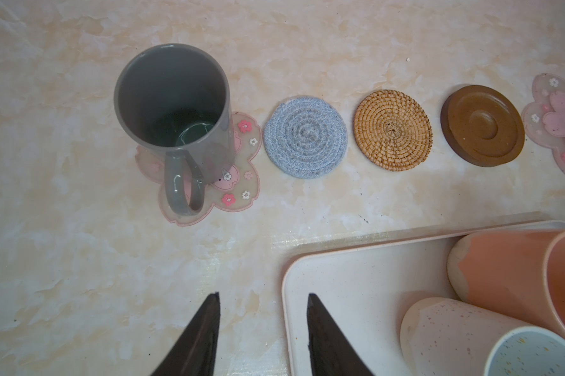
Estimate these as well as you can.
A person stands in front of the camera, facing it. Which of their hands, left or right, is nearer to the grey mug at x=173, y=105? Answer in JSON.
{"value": "right"}

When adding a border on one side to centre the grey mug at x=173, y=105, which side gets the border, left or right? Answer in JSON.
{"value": "left"}

